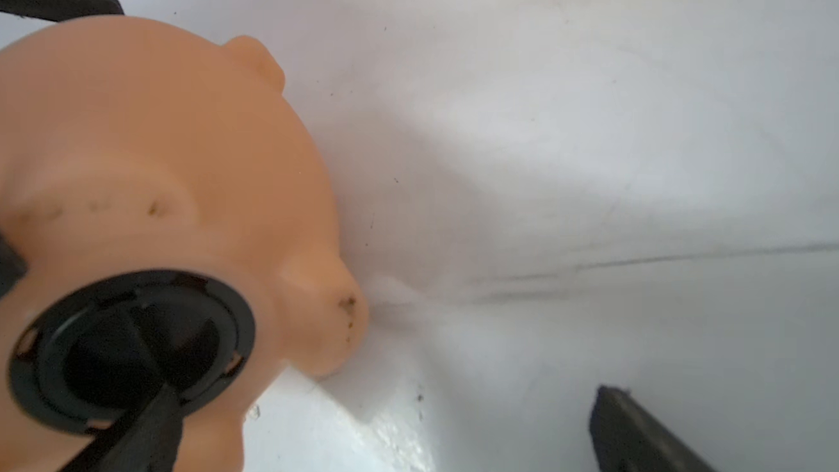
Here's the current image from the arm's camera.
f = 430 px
1. L/R offset to the peach-pink piggy bank seen at (127, 151) from the tips? A rough figure will do.
Measured left/right from the fingertips, the peach-pink piggy bank seen at (127, 151) sits 4 centimetres to the left.
2. In the tool frame, what's the up-or-down component of the offset to the peach-pink piggy bank seen at (127, 151) from the tool axis? A rough figure will do.
Looking through the wrist camera, the vertical separation between the gripper's forward line and the peach-pink piggy bank seen at (127, 151) is 6 centimetres up.
